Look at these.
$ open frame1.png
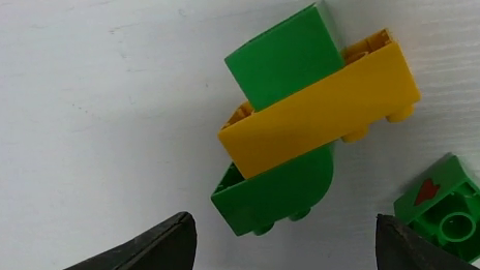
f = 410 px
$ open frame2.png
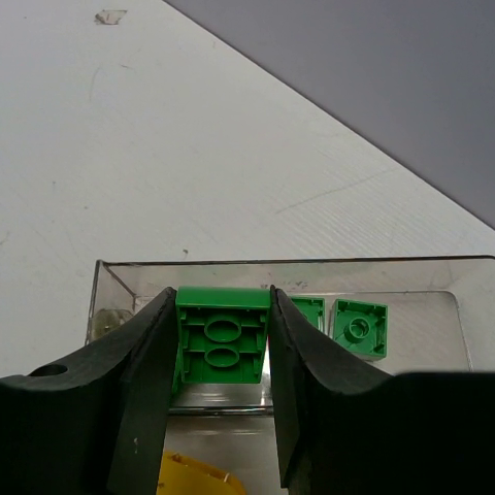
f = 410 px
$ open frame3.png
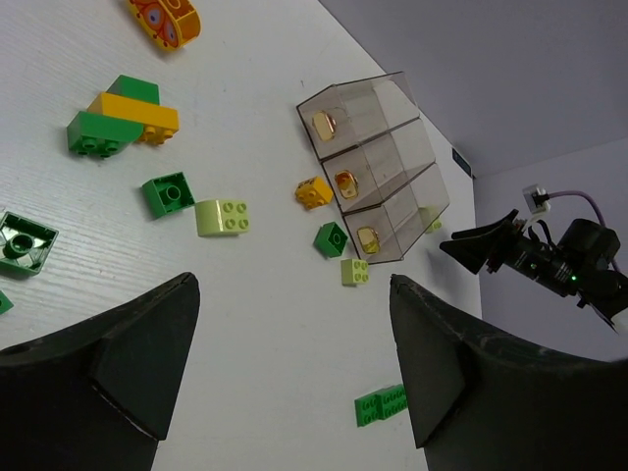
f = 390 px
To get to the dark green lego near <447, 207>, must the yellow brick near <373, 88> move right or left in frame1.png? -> right
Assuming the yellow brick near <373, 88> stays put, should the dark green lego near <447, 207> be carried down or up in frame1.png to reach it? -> up
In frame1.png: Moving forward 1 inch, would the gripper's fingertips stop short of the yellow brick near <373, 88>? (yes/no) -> no
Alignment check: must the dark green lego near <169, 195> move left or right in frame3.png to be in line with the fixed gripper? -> right
